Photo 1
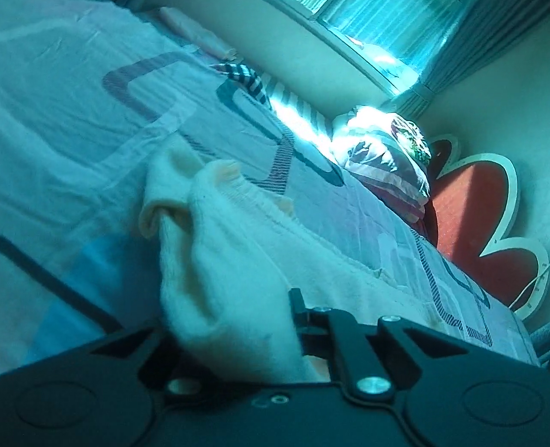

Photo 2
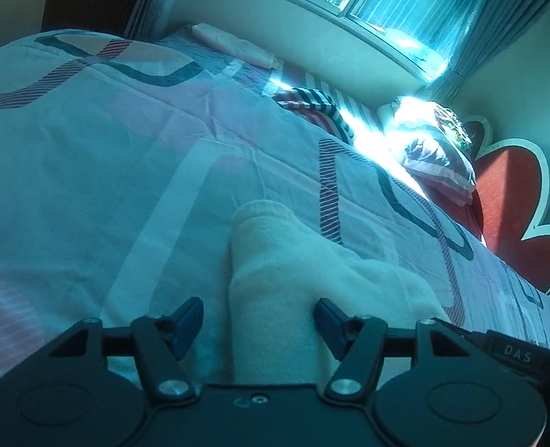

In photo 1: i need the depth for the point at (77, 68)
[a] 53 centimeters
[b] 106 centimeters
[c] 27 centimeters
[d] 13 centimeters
c
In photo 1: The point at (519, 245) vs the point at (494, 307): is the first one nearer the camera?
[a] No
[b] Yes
a
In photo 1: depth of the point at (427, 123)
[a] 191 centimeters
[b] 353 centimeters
a
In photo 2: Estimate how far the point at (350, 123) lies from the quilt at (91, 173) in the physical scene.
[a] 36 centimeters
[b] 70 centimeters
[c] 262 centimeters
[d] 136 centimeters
d
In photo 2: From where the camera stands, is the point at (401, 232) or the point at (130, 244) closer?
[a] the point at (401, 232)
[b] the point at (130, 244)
b
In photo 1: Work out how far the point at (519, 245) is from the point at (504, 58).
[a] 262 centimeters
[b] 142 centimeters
b
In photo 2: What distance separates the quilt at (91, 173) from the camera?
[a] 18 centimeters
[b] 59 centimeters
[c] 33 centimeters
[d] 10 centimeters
a
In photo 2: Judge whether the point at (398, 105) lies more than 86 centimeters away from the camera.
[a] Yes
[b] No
a
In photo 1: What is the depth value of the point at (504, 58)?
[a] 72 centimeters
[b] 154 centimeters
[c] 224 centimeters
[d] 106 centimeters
b
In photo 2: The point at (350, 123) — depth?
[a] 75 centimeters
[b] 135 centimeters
b
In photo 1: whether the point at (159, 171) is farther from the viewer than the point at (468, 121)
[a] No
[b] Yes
a
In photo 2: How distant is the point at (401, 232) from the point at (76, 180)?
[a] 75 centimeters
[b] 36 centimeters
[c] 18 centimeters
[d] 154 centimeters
b
